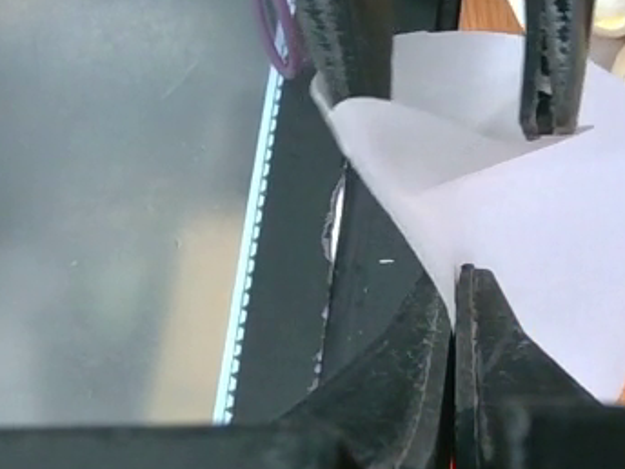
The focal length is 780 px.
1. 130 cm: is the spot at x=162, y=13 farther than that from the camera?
Nope.
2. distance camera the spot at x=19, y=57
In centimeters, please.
65.1 cm.
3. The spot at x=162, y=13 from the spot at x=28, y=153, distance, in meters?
0.144 m.
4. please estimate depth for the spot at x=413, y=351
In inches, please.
4.0 in.
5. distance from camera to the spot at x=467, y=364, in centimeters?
9.5 cm.
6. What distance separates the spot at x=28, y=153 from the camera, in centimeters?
62.4 cm.
